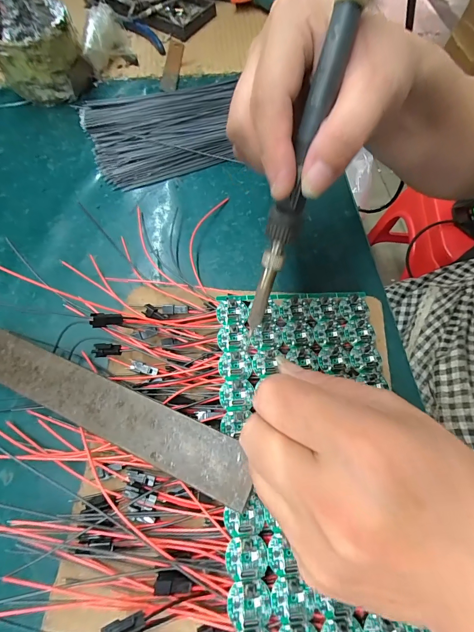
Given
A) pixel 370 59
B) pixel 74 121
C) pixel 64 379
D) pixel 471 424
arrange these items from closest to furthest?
pixel 370 59
pixel 64 379
pixel 471 424
pixel 74 121

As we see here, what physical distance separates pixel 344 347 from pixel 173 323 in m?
0.12

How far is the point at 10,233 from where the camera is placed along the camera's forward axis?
0.29 m

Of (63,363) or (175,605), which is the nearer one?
(175,605)

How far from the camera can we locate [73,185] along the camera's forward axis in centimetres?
30.3

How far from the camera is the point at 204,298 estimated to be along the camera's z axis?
23.7 cm

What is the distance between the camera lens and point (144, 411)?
188 mm

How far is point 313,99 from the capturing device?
0.485 ft

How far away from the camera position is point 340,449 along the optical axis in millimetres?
107

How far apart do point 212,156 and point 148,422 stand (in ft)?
0.82

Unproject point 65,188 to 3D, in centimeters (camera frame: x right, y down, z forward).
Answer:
(-15.9, -11.9, 30.3)

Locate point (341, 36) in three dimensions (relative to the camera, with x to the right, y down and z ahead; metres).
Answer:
(0.045, -0.122, 0.136)

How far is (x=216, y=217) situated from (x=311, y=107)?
0.15 meters

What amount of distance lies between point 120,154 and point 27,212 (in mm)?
101

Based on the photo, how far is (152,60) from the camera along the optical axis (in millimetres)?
382

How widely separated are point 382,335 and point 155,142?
0.28 m

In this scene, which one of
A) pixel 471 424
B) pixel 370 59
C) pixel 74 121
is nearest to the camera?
pixel 370 59

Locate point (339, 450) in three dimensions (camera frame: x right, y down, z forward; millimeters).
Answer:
(34, 44, 107)

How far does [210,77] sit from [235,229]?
0.22 metres

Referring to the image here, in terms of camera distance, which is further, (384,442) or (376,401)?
(376,401)

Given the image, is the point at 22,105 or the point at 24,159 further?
the point at 22,105

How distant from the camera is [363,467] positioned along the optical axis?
101 millimetres

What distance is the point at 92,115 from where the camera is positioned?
338mm
